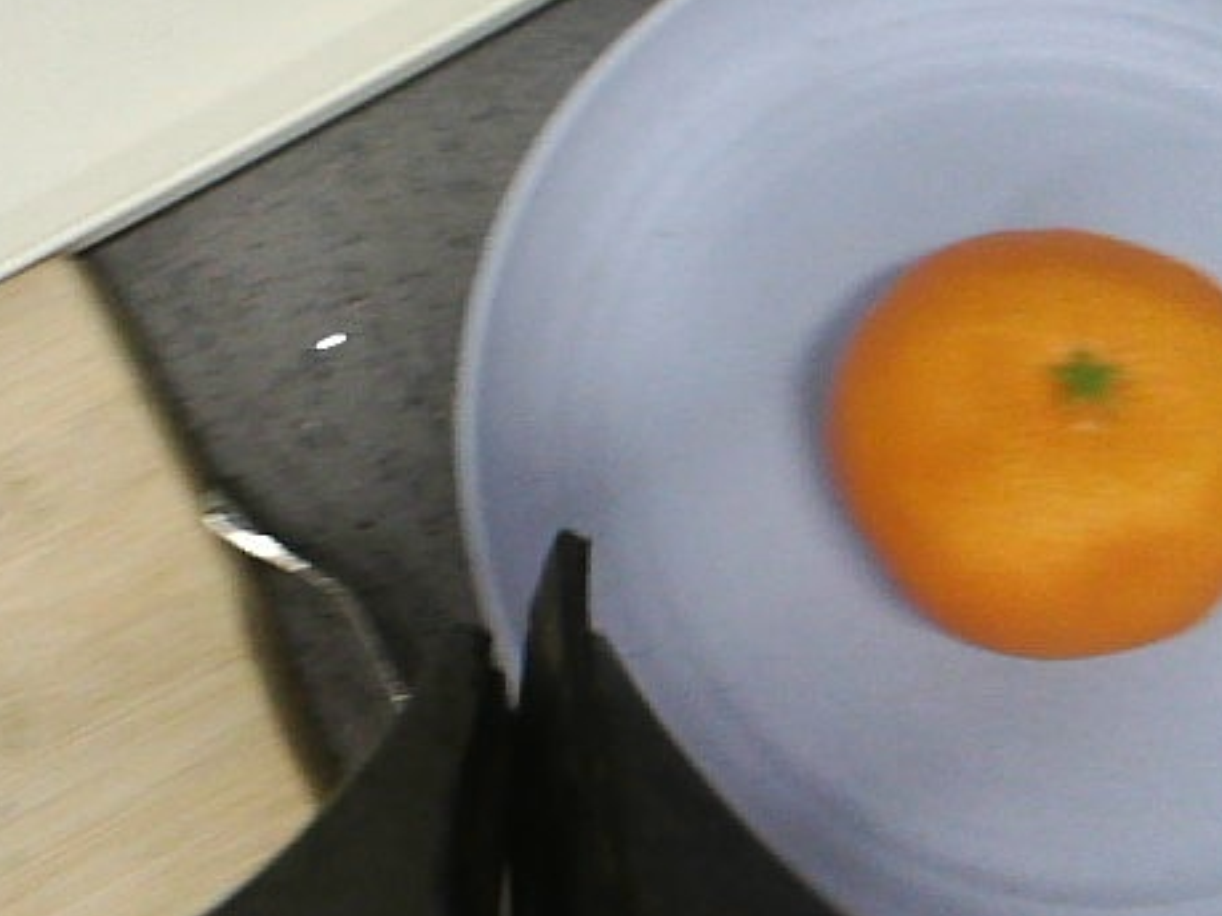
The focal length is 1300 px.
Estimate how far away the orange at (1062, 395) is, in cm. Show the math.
Actual size ≈ 6.9 cm
Endpoints: (1062, 232), (1062, 659)
Size in the image = 659 - 232 = 427 px
Depth = focal length × actual size / size in the image = 1300 × 6.9 / 427 = 21.0 cm
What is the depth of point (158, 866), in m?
0.243
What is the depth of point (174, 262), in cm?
28.3
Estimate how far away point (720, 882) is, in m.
0.078
